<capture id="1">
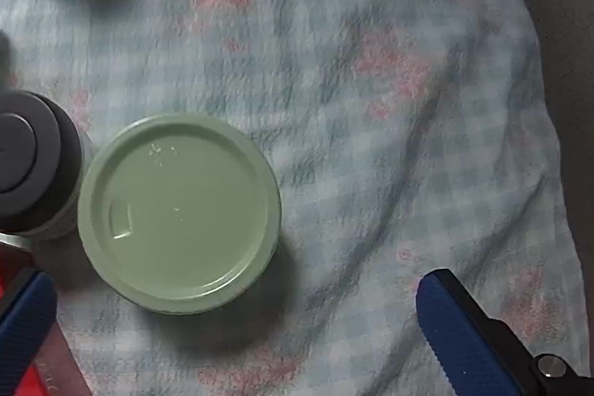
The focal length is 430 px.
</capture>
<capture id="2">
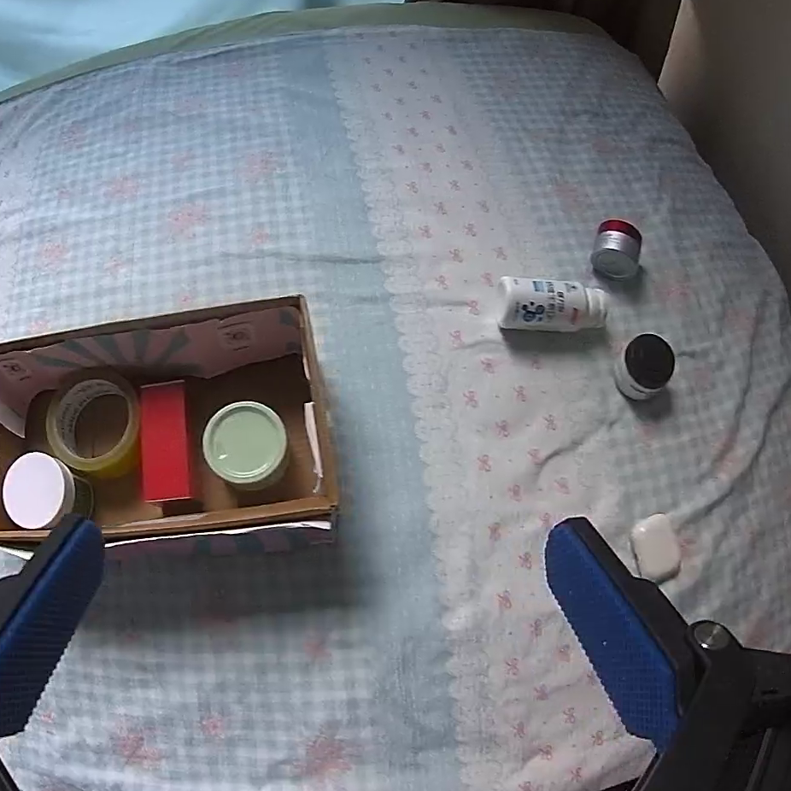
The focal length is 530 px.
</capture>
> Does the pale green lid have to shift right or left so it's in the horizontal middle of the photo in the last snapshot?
Right
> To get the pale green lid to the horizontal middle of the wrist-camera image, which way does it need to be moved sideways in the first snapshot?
Right
